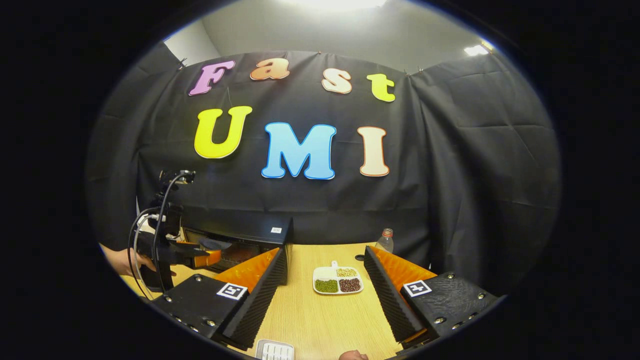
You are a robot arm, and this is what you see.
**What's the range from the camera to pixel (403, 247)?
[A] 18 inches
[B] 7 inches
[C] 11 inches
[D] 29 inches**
D

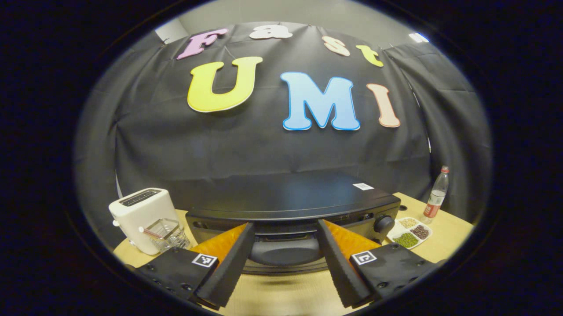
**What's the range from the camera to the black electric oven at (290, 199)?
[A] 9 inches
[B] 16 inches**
A

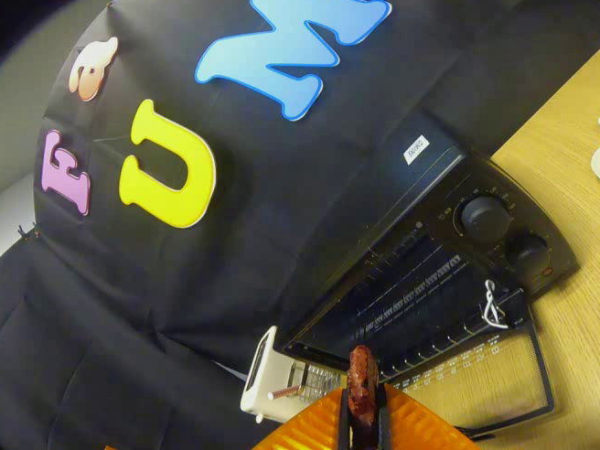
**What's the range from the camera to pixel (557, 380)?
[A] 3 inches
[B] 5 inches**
B

